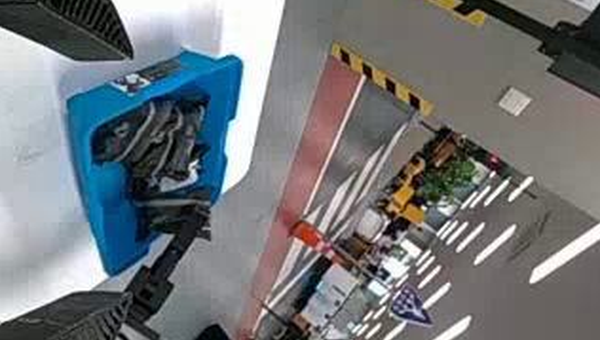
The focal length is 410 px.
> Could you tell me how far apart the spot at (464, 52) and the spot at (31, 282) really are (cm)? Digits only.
236
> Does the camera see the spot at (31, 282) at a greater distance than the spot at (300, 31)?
No.
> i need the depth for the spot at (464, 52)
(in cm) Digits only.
235
